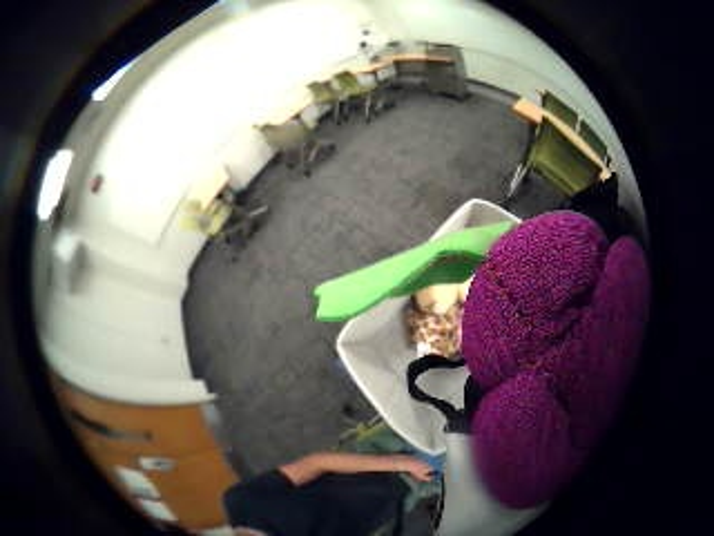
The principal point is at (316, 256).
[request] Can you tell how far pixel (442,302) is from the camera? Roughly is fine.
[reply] Approximately 12 inches
